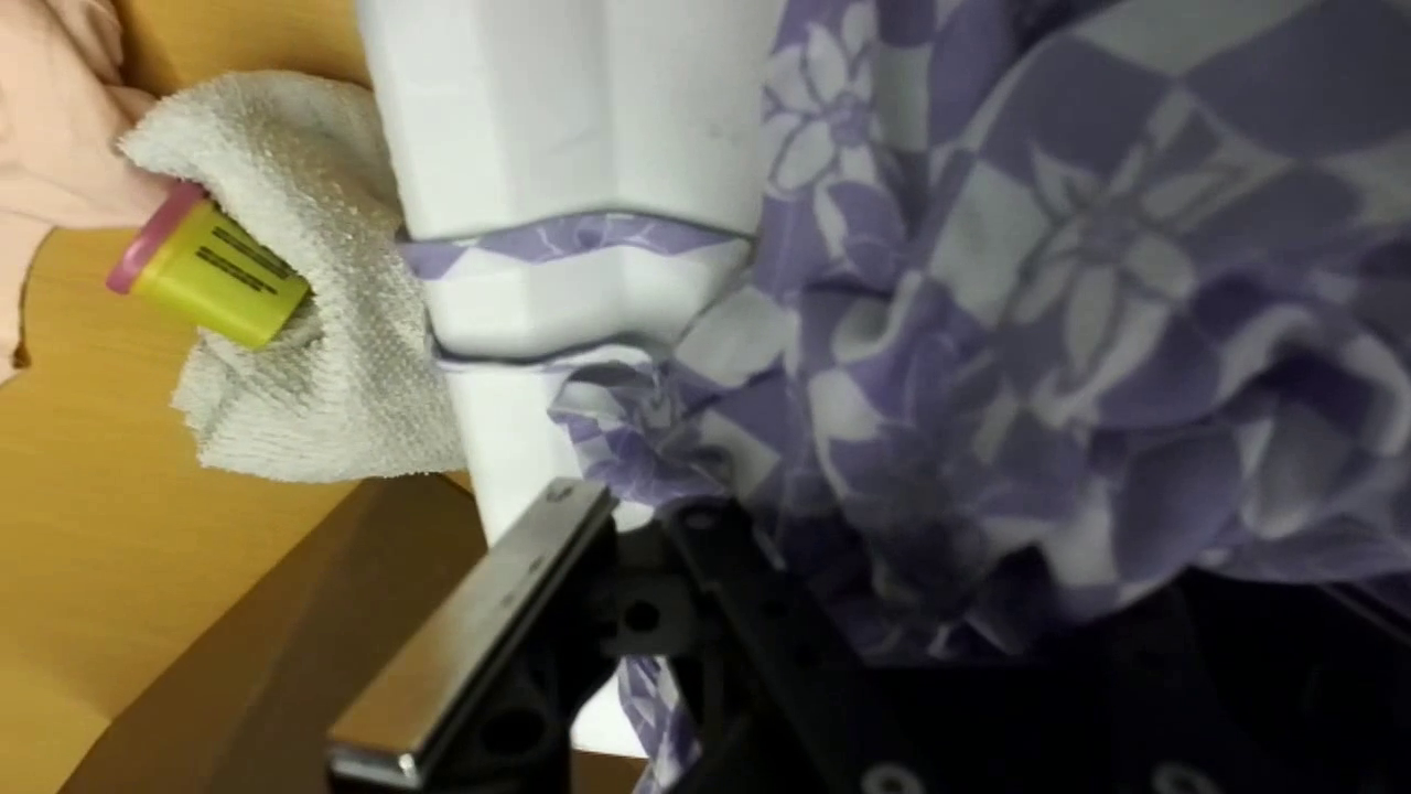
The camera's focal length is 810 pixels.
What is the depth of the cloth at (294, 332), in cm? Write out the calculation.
True size ≈ 15.3 cm
Opposite edges: (233, 73), (329, 480)
Size in the image = √((329 − 233)² + (480 − 73)²) = 418 px
Depth = focal length × true size ÷ size in the image = 810 × 15.3 ÷ 418 = 29.6 cm
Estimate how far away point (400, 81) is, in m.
0.144
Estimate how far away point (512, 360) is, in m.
0.175
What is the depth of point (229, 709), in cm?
31.5
